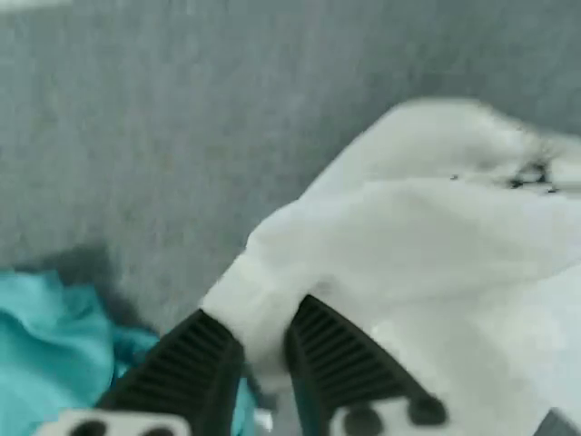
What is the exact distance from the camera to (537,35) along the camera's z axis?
0.28m

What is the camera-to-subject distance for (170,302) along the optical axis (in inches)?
10.97

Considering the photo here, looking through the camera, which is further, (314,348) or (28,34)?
(28,34)

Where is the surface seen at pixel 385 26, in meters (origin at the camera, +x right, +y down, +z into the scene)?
(0.069, -0.139, 0.297)

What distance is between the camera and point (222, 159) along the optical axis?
292 mm

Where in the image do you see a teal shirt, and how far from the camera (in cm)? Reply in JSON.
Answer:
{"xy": [46, 354], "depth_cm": 23.8}

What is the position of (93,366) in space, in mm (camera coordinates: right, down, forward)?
(-115, 86, 240)

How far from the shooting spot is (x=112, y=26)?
0.32 meters

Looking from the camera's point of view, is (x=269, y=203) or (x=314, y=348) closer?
(x=314, y=348)

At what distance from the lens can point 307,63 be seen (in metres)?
0.30

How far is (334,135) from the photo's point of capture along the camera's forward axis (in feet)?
0.94

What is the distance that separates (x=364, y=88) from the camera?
0.29 meters

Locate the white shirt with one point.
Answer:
[428, 237]

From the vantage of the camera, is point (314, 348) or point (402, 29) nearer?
point (314, 348)

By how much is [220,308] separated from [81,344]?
0.577ft

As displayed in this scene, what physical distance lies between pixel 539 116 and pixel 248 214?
0.20m

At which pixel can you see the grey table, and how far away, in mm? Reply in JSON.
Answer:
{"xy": [136, 136], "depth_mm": 303}

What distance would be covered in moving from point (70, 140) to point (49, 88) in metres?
0.05

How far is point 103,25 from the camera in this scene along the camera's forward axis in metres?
0.32

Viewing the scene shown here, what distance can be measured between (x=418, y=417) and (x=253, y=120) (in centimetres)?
25.1
